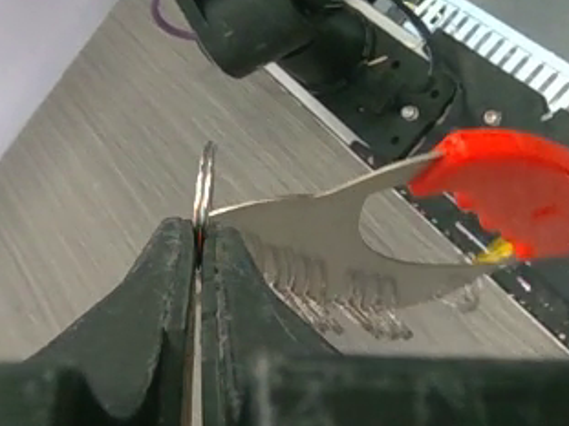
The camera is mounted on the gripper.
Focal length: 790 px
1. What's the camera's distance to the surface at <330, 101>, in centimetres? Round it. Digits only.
58
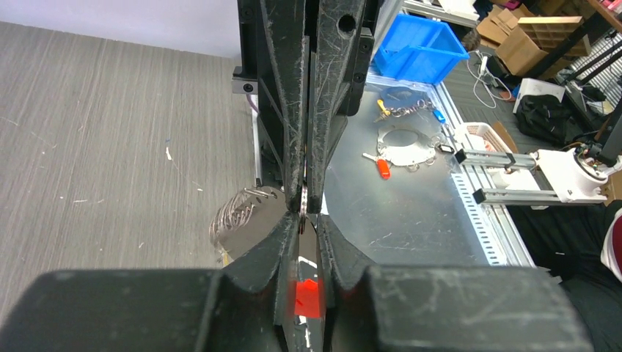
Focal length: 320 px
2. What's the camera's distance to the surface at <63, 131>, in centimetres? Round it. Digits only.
51
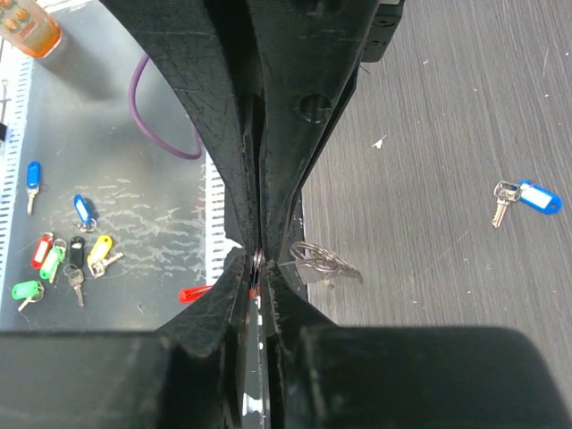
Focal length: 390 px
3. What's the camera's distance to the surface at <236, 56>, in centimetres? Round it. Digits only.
8
